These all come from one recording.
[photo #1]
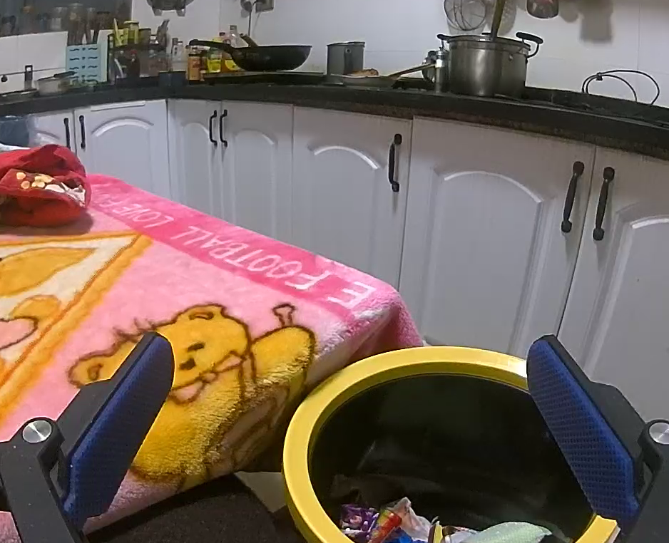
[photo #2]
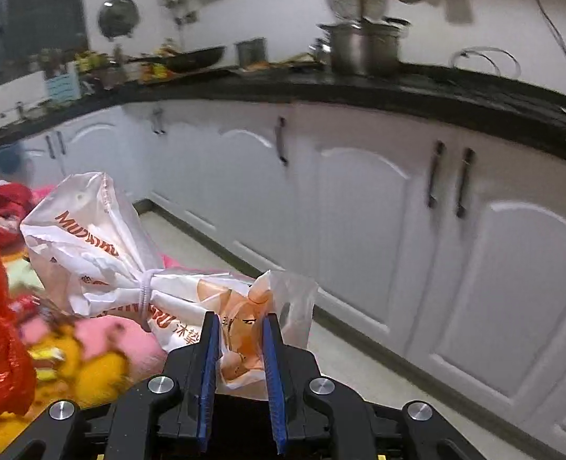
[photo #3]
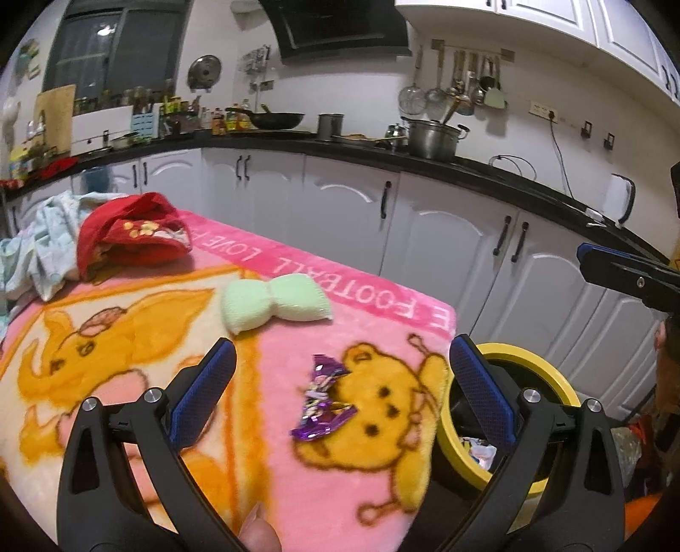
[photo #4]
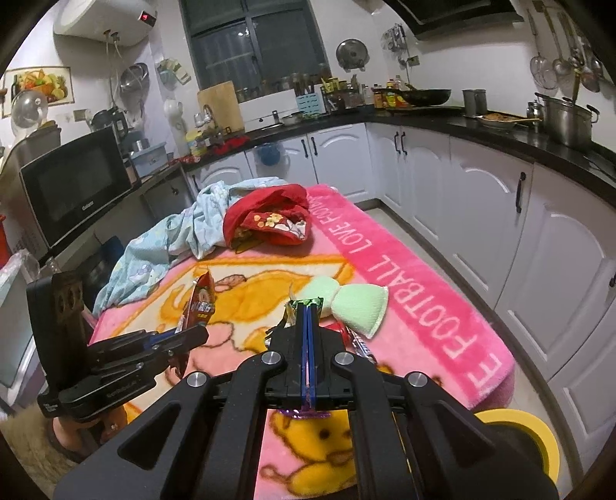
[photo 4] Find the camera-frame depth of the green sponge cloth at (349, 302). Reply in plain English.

Depth: 0.321 m.

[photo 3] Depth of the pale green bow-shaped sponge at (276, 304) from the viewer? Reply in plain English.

Somewhere near 0.292 m.

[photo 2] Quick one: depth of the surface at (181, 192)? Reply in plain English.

I'd estimate 1.409 m.

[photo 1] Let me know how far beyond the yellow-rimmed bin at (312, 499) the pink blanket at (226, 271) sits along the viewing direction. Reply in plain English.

The pink blanket at (226, 271) sits 0.206 m further back.

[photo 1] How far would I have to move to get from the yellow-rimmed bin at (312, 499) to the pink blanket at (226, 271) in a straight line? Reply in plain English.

Roughly 0.274 m.

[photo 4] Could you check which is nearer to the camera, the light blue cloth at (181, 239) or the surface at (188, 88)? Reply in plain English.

It's the light blue cloth at (181, 239).

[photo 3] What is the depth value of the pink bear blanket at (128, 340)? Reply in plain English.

The depth is 0.225 m.

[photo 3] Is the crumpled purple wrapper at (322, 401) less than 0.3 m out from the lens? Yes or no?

Yes

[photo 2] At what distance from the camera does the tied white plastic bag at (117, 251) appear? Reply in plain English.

Somewhere near 0.142 m.

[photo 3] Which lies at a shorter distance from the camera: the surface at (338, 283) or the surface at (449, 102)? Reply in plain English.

It's the surface at (338, 283).

